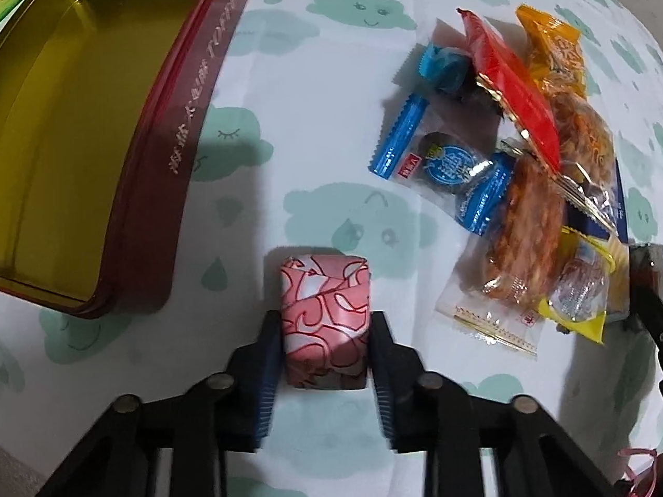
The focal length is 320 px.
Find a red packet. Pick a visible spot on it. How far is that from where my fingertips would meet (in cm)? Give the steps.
Where the fingertips would meet: pixel (326, 322), depth ~ 13.1 cm
Red packet: pixel (326, 311), depth ~ 11.0 cm
Forward = object depth - fingertip depth = 11.0 - 13.1 = -2.1 cm
Right of the fingertips ~ 0.0 cm
Down from the fingertips ~ -0.9 cm
Straight-line distance = sqrt(forward**2 + right**2 + down**2) = sqrt((-2.1)**2 + 0.0**2 + (-0.9)**2) = 2.3 cm
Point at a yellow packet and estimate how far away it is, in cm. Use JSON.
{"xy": [555, 53], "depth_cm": 14.8}
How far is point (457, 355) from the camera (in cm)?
13.2
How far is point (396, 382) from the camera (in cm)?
8.0
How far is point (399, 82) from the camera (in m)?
0.157
